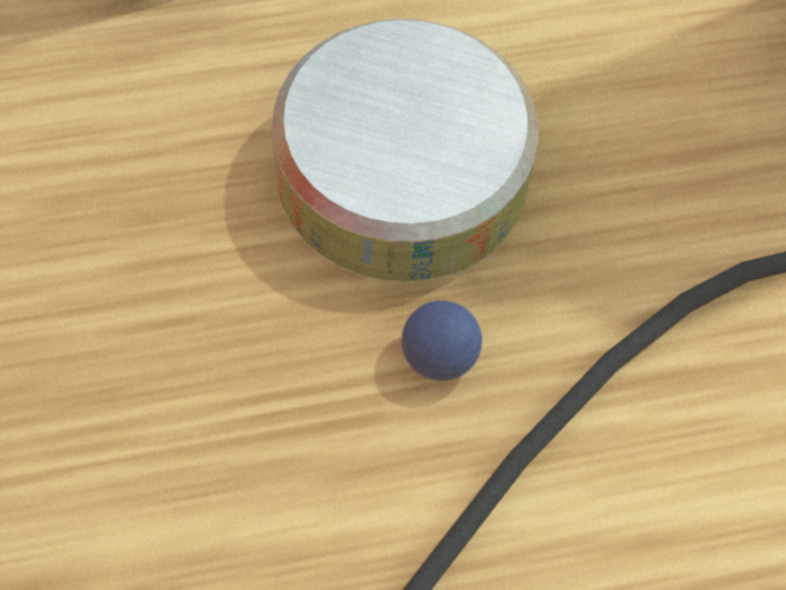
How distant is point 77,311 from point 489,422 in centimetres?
13.6

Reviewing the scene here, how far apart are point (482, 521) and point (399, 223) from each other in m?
0.09

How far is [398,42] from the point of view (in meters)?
0.43

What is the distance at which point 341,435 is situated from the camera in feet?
1.34

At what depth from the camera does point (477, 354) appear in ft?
1.33

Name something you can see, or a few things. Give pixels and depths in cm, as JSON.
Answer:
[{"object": "ball", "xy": [441, 340], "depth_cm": 39.8}]

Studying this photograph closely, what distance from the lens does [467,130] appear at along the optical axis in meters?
0.42

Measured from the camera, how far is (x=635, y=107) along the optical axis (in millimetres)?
468

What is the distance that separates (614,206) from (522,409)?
8.1 centimetres

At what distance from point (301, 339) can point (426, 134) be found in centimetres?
7.6

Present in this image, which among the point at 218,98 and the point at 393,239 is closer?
the point at 393,239

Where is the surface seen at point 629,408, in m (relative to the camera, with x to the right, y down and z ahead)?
(0.074, 0.035, 0.416)

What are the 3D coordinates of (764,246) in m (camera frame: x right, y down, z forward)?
(0.124, -0.016, 0.444)

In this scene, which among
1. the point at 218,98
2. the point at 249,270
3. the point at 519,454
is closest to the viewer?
the point at 519,454

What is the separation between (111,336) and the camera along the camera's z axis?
422mm

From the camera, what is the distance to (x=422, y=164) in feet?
1.35

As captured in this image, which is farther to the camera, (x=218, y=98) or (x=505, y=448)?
(x=218, y=98)

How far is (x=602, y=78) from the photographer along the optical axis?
0.47 m
